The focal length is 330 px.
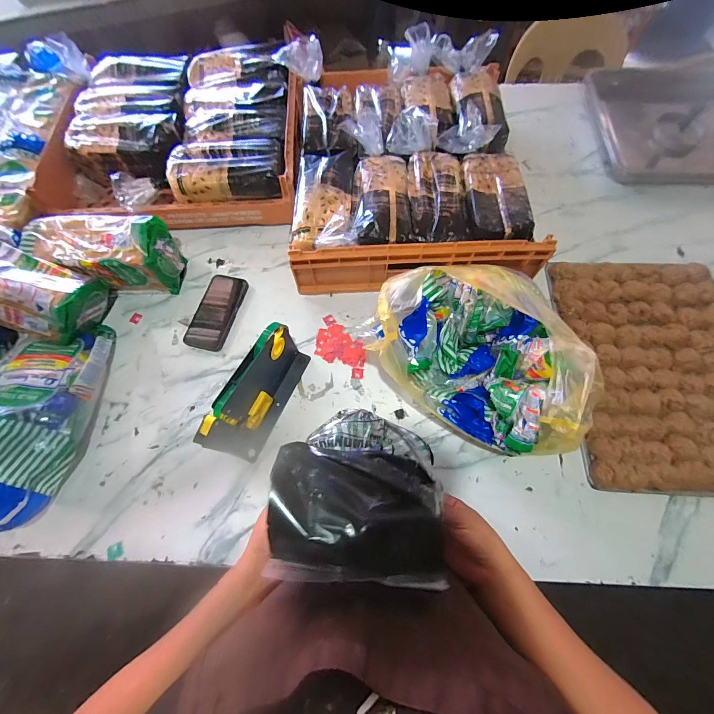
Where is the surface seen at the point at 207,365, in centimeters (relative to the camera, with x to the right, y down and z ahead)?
(-29.1, 1.7, 64.7)

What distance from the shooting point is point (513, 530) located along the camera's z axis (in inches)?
20.83

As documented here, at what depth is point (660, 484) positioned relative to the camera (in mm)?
542

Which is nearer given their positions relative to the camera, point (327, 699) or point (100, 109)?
point (327, 699)

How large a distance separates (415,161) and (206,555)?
82.2 cm

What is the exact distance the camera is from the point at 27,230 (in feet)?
2.13

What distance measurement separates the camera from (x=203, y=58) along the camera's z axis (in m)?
0.85

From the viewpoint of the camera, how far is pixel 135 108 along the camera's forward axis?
786mm

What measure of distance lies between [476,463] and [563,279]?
438 millimetres

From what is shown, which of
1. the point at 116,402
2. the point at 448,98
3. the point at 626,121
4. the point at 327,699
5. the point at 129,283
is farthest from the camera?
the point at 626,121

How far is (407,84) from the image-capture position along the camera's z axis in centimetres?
77.7

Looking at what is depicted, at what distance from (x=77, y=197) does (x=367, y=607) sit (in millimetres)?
1031

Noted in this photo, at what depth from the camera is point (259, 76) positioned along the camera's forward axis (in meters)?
0.81

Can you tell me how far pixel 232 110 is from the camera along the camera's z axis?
2.497 ft

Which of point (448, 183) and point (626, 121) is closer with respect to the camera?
point (448, 183)

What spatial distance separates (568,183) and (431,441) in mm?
724

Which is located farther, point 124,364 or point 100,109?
point 100,109

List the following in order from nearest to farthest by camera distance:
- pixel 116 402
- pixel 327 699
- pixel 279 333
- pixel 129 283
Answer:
1. pixel 327 699
2. pixel 279 333
3. pixel 116 402
4. pixel 129 283

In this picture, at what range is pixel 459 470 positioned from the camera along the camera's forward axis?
562 millimetres

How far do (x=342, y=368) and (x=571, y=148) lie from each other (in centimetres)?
83.2

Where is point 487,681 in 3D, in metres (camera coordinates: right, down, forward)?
(0.078, 0.193, 0.198)

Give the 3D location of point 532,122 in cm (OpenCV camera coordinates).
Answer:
(47.5, -63.5, 89.9)

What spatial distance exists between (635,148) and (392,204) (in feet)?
2.50
